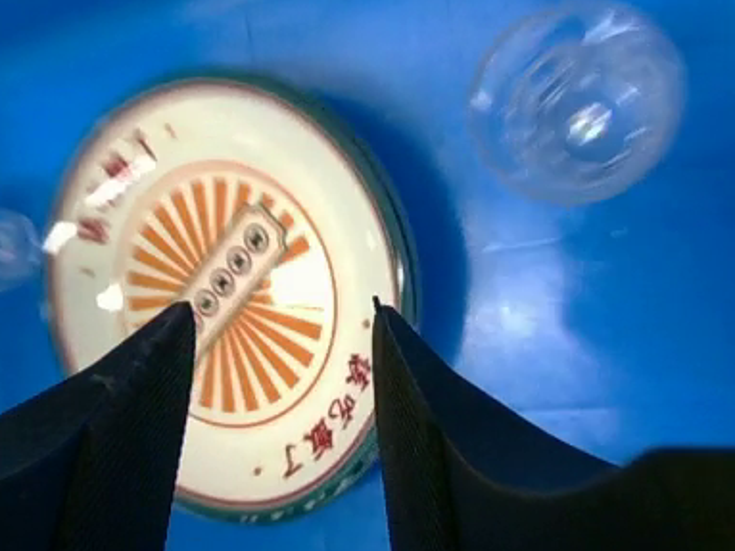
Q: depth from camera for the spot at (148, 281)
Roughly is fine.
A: In camera coordinates, the spot at (148, 281) has a depth of 15 inches.
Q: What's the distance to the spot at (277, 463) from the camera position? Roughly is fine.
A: The spot at (277, 463) sits 14 inches from the camera.
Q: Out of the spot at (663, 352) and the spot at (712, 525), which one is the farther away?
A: As for the spot at (663, 352) and the spot at (712, 525), the farther away is the spot at (663, 352).
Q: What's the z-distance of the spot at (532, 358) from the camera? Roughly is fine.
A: In this image, the depth of the spot at (532, 358) is roughly 13 inches.
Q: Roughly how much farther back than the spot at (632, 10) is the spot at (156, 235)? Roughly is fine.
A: The range offset of the spot at (156, 235) beyond the spot at (632, 10) is 3 inches.
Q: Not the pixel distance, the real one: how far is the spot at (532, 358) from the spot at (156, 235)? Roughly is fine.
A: A straight line from the spot at (532, 358) to the spot at (156, 235) would be 8 inches long.
